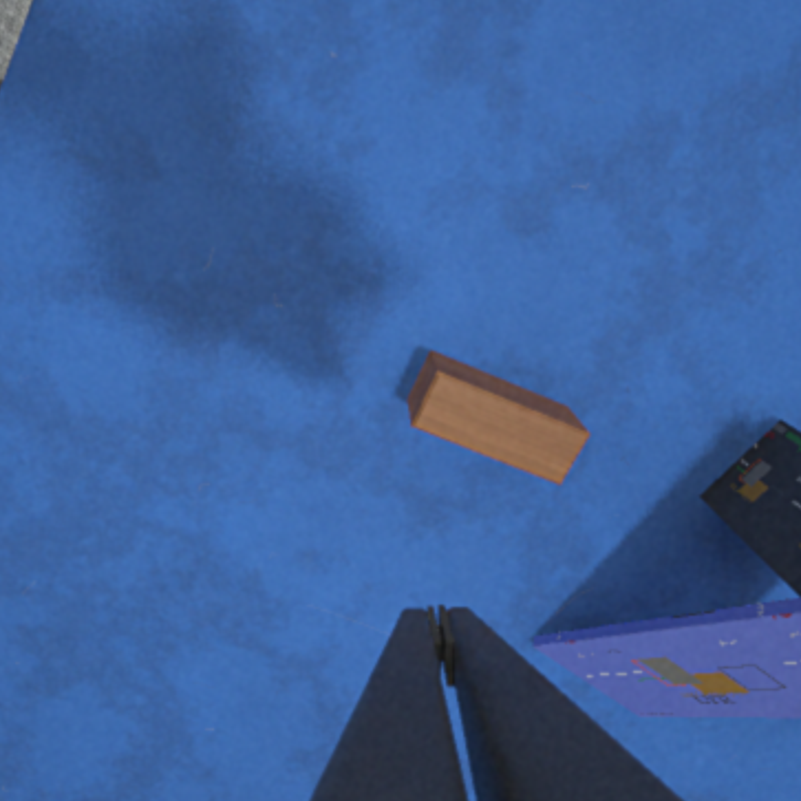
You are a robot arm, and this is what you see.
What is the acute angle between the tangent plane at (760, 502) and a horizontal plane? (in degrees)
90

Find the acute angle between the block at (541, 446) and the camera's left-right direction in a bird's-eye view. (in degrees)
24

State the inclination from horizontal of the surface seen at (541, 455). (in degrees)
0

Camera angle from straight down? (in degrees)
20

